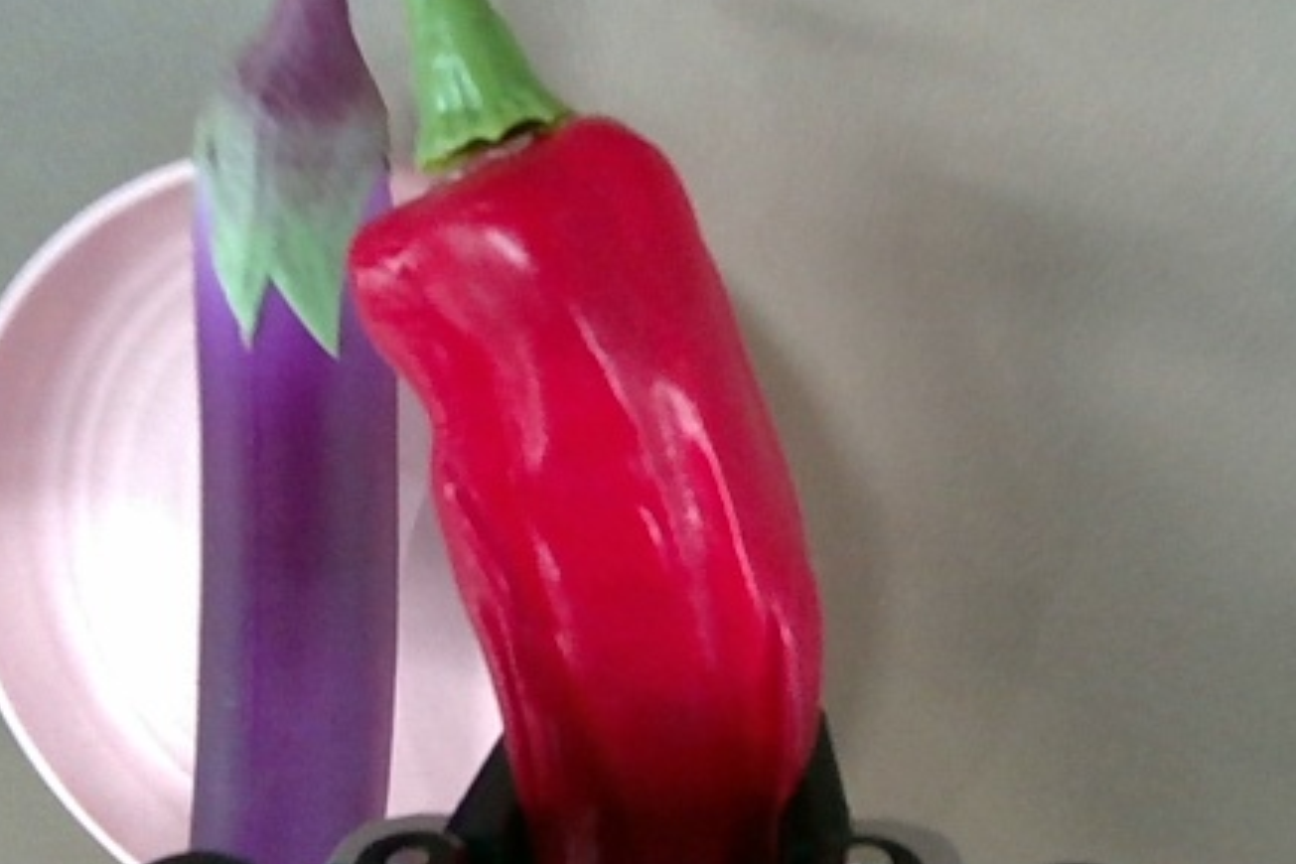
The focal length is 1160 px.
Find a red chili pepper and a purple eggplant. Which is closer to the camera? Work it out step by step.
Red chili pepper: at (627, 516), depth ≈ 11.7 cm
Purple eggplant: at (302, 546), depth ≈ 21.8 cm
Depths: 11.7 < 21.8
Closer: red chili pepper
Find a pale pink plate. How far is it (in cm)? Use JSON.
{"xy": [61, 516], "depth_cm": 27.4}
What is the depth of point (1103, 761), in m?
0.266
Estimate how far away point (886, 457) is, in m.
0.257
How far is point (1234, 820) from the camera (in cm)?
26.5
